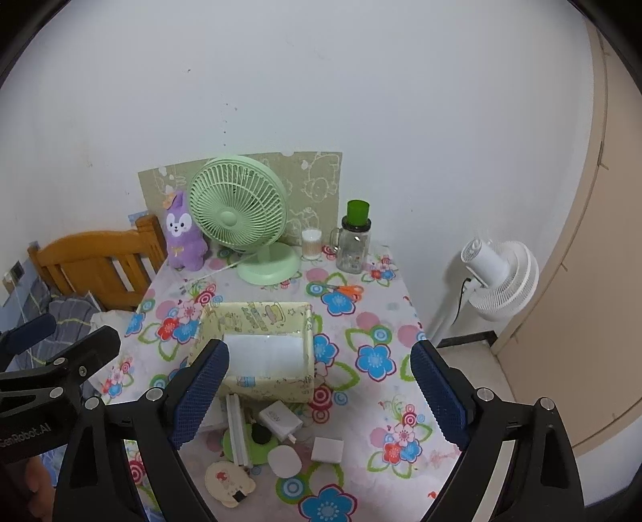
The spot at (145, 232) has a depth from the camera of 626 millimetres.
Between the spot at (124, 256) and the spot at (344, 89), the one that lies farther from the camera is the spot at (124, 256).
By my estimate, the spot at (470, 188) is 648 millimetres from the camera.
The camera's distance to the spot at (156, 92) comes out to 401 millimetres.
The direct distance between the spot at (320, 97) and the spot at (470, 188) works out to 531 millimetres.
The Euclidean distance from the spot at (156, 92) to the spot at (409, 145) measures 698 millimetres.
